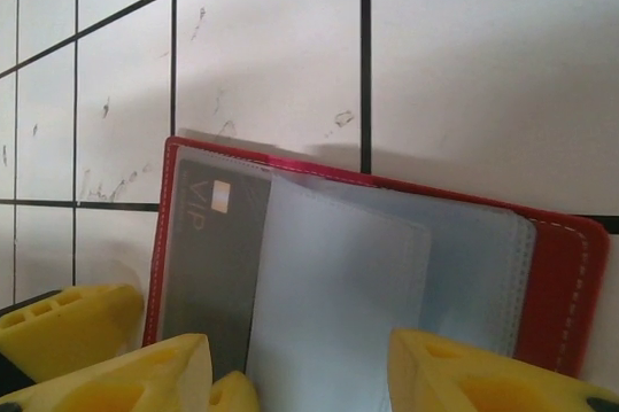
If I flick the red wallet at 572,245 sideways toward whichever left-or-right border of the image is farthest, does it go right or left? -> left
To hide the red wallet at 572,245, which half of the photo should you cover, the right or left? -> right
